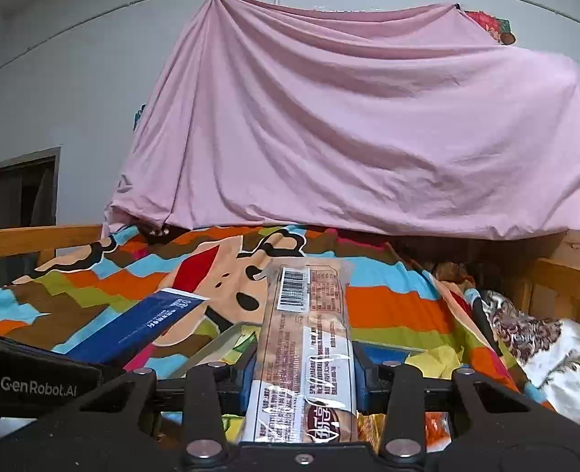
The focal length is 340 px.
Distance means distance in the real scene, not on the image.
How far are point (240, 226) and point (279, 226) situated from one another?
99mm

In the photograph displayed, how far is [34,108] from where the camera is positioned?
1340 mm

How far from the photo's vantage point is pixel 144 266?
0.668m

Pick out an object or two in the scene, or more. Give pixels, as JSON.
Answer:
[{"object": "clear-wrapped biscuit pack", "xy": [307, 342]}]

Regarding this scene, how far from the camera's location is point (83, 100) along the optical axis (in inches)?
49.39

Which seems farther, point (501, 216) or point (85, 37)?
point (85, 37)

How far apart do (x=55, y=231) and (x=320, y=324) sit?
2.601 feet

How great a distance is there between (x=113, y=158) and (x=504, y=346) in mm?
1390

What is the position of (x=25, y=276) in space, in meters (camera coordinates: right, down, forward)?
(-0.547, 0.068, 0.540)

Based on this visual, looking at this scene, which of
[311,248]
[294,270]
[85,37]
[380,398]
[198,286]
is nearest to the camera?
[380,398]

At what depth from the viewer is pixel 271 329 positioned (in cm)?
11.9

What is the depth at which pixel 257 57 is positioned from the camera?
930mm

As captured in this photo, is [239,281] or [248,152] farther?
[248,152]

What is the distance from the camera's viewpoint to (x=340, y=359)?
0.106 m

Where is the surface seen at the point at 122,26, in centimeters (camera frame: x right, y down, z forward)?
(-77.1, -98.0, 120.6)

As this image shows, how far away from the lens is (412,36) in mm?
962

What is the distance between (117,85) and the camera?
3.974ft

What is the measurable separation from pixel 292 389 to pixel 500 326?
54.5 cm
